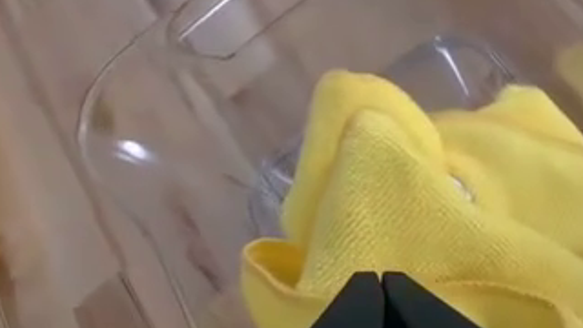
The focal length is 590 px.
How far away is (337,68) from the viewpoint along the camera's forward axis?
0.31 meters

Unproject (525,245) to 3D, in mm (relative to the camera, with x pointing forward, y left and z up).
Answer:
(179, -73, -25)

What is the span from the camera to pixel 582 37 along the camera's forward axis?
0.862 ft

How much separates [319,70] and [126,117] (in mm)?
125

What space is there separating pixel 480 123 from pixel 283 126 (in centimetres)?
12.2

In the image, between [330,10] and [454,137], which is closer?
[454,137]

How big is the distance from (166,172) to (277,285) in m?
0.17

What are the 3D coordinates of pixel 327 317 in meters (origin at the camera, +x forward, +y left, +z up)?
(0.082, -0.005, -0.022)

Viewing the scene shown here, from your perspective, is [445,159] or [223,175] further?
[223,175]

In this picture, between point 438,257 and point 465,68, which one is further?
point 465,68

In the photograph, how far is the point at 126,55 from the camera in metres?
0.38

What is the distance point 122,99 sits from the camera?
369mm

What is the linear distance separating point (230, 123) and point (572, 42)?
178 mm

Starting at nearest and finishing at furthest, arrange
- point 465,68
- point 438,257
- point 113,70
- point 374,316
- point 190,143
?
1. point 374,316
2. point 438,257
3. point 465,68
4. point 190,143
5. point 113,70

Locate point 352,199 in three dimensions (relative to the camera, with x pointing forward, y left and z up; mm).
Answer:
(182, -19, -11)

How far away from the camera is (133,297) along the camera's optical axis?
32.2cm

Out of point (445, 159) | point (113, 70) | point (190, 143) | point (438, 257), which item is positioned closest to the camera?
point (438, 257)

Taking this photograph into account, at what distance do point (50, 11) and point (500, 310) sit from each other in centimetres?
36.9

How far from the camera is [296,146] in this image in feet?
1.01

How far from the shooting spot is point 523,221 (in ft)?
0.66

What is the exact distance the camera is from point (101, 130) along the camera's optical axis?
36.9 centimetres

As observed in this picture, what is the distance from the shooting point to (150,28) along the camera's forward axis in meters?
0.38

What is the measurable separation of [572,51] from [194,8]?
0.714 feet
